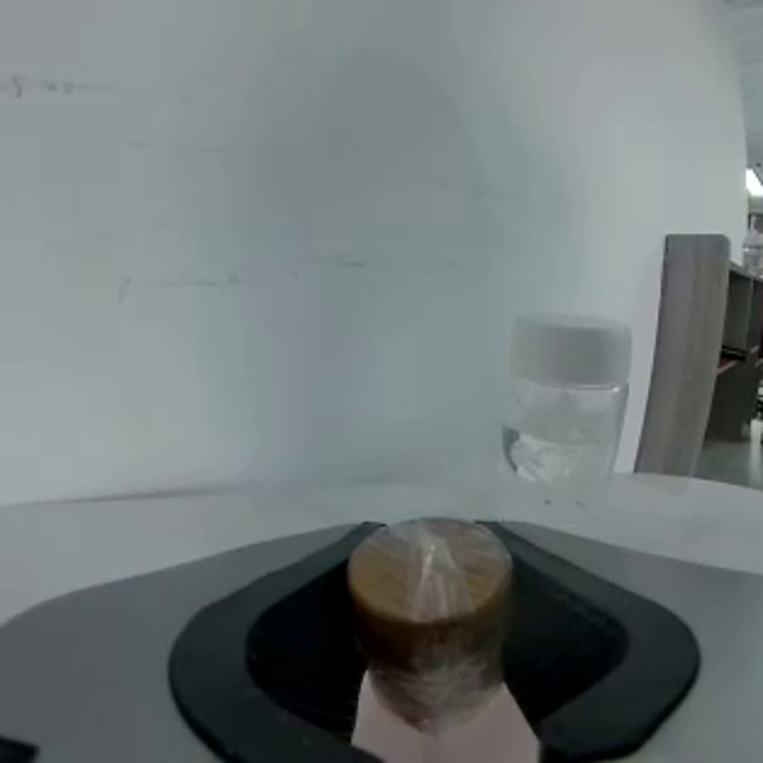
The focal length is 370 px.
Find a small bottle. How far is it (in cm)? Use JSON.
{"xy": [544, 427], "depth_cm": 18.6}
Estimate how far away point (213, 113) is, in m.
0.235
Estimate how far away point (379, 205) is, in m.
0.330
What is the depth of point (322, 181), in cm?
29.7
